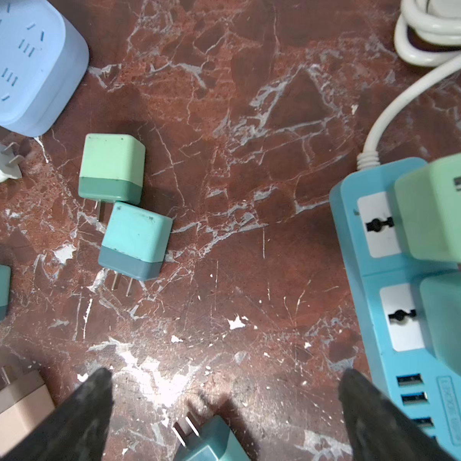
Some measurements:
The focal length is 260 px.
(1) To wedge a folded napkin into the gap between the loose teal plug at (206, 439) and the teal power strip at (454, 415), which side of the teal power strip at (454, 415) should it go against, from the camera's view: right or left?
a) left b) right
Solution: a) left
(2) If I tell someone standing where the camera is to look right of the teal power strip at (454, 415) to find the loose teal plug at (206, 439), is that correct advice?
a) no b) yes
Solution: a) no
